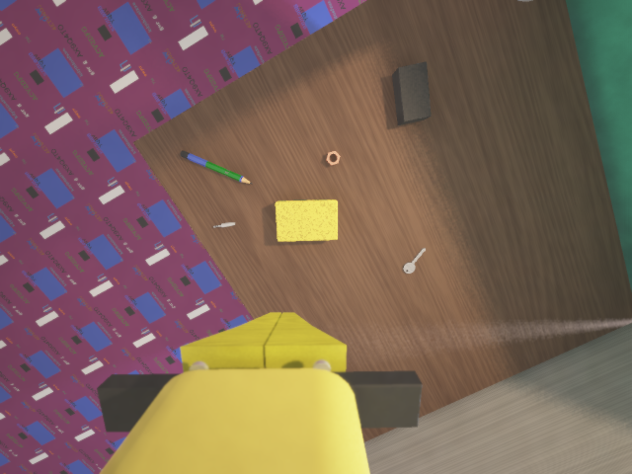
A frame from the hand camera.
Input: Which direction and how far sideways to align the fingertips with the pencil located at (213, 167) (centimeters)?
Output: Maybe 13.8 centimeters to the left.
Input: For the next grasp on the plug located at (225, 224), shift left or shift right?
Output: Left.
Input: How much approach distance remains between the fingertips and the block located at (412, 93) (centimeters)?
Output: Looks like 26.8 centimeters.
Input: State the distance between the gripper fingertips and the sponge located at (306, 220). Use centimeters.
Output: I estimate 26.5 centimeters.
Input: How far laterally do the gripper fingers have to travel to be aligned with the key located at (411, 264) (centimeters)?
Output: 19.1 centimeters to the right.
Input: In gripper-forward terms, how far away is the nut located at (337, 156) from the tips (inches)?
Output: I'd say 11.1 inches.
